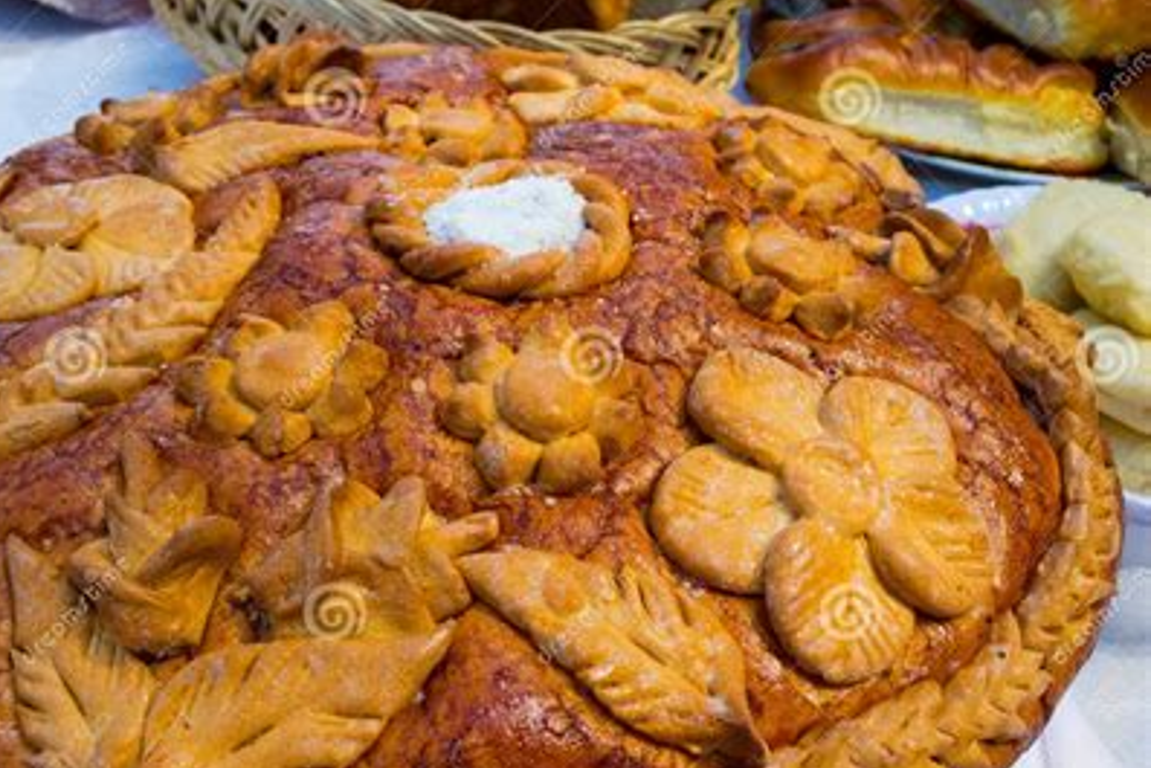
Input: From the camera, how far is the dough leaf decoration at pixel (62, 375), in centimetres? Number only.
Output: 51.8
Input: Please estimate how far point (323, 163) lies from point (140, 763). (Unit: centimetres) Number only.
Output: 17.8
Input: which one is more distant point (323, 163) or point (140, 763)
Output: point (323, 163)
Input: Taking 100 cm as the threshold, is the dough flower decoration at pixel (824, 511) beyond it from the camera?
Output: no
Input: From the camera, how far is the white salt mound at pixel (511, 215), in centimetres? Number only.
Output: 53.6
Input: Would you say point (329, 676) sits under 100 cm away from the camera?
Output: yes
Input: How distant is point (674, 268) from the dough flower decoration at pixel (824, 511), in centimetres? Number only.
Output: 7.6
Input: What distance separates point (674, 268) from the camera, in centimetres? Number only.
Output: 53.1
